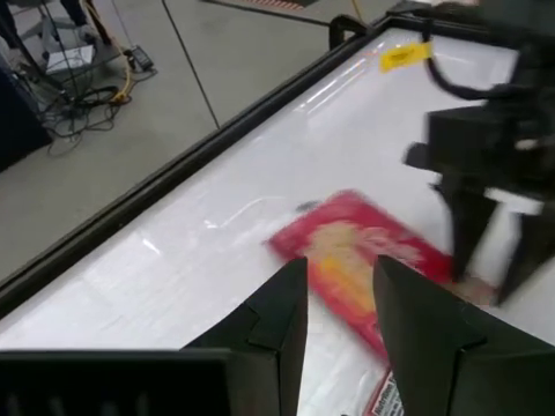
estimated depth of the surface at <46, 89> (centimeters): 245.8
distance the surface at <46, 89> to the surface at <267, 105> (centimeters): 248.6
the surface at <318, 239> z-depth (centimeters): 33.1
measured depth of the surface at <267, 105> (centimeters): 51.4
